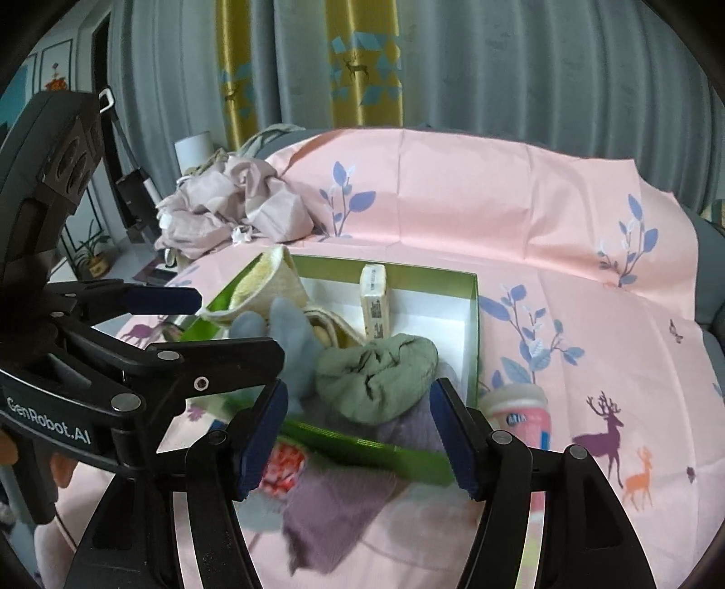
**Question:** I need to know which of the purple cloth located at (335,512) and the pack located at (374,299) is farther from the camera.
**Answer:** The pack is further away.

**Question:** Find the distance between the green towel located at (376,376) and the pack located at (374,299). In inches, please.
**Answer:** Estimated: 3.2 inches.

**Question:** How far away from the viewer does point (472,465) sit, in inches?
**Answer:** Maybe 2.6 inches.

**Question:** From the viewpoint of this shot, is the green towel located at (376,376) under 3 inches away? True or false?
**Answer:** False.

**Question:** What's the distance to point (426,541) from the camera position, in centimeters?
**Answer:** That's 14.8 centimeters.

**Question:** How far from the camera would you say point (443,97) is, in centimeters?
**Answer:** 65.3 centimeters, roughly.

